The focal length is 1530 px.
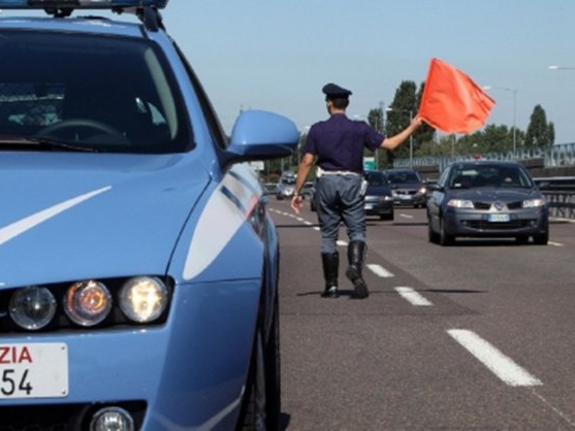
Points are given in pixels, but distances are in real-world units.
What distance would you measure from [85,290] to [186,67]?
212 centimetres

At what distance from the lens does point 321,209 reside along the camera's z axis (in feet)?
44.2

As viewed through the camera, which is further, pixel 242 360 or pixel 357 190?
pixel 357 190

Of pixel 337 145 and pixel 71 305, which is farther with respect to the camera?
pixel 337 145

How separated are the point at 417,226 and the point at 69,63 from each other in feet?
98.5

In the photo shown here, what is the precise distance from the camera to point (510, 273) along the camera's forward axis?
16.4 m

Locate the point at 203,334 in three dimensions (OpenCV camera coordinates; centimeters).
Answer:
(-21, 30, 388)

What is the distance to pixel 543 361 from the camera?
8498 mm

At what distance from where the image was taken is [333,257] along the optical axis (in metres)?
13.4

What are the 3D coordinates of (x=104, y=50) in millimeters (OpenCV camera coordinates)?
(-673, -610, 5638)

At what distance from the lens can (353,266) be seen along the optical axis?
13112mm

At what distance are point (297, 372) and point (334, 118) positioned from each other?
565cm

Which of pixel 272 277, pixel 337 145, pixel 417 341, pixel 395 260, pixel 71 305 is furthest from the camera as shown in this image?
pixel 395 260

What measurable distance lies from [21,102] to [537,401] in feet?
9.62

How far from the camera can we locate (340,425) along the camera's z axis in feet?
20.9

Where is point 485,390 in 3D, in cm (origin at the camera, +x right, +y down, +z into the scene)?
(95, 84, 736)

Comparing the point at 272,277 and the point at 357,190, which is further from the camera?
the point at 357,190

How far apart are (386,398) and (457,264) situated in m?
11.4

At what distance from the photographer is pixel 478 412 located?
6691 mm

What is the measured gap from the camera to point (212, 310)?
393cm

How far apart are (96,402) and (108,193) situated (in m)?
0.71

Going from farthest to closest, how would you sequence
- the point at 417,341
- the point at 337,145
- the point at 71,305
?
the point at 337,145 → the point at 417,341 → the point at 71,305

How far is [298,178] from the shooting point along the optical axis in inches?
544
